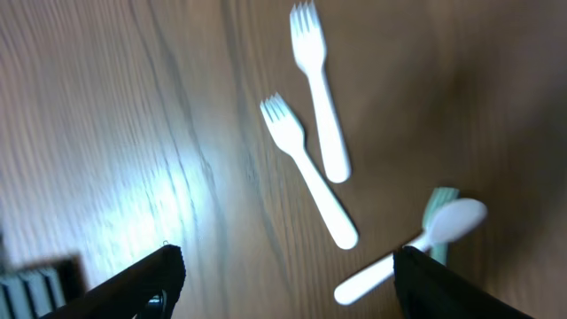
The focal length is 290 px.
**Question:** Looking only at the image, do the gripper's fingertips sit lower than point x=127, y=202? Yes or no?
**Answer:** yes

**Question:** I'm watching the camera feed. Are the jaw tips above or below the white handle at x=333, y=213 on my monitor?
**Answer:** below

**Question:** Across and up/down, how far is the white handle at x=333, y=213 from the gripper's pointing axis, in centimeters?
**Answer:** 5 right, then 10 down

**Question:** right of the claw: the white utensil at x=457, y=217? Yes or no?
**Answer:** yes

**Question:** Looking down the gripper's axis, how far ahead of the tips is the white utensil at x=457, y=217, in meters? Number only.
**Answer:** 0.15

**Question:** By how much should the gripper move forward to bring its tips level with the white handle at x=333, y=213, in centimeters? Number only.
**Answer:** 16

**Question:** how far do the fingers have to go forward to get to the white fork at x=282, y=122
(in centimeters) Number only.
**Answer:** 19

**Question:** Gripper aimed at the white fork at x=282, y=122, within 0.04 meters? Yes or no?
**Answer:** yes

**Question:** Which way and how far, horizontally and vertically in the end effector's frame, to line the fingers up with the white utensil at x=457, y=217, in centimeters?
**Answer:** 16 right, then 9 down

